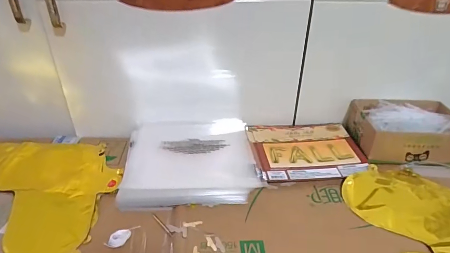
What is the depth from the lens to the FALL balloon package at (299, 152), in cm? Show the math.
Edges: (253, 157), (364, 154)
Real size across the line of sight ≈ 21.3 cm
Apparent size = √((364 − 253)² + (157 − 154)²) = 111 px
Focal length ≈ 330 px
Distance = focal length × real size ÷ apparent size = 330 × 21.3 ÷ 111 = 63.3 cm
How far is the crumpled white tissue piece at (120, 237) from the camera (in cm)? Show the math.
Edges: (107, 244), (131, 232)
Real size across the line of sight ≈ 3.7 cm
Apparent size = √((131 − 107)² + (244 − 232)²) = 27 px
Distance = focal length × real size ÷ apparent size = 330 × 3.7 ÷ 27 = 45.2 cm
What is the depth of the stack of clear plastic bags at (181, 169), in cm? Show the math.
Edges: (117, 191), (264, 183)
Real size across the line of sight ≈ 27.3 cm
Apparent size = √((264 − 117)² + (191 − 183)²) = 147 px
Distance = focal length × real size ÷ apparent size = 330 × 27.3 ÷ 147 = 61.3 cm
